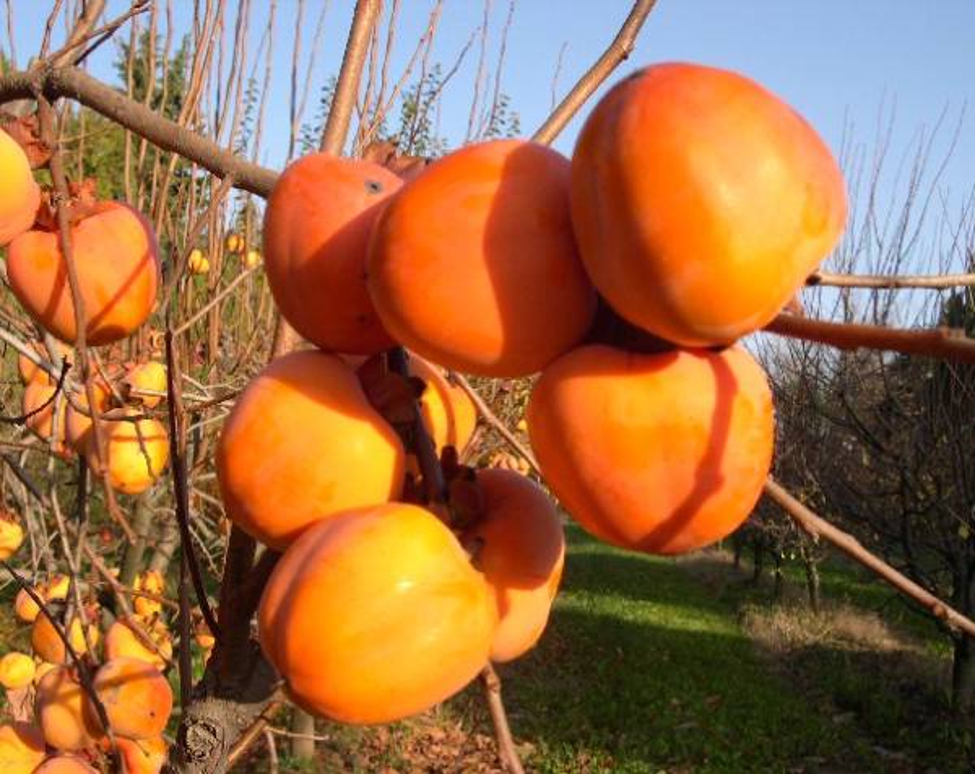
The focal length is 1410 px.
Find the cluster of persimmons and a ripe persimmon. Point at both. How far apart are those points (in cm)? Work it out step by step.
Cluster of persimmons: pixel (515, 304), depth ≈ 38.1 cm
Ripe persimmon: pixel (702, 200), depth ≈ 35.0 cm
Offset across the image ≈ 5.2 cm
Depth offset = 38.1 − 35.0 = 3.1 cm
Total distance = √(offset across the image² + depth offset²) = √(5.2² + 3.1²) = 6.1 cm
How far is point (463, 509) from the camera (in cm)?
42.2
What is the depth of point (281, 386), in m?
0.41
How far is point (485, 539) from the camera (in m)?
0.42
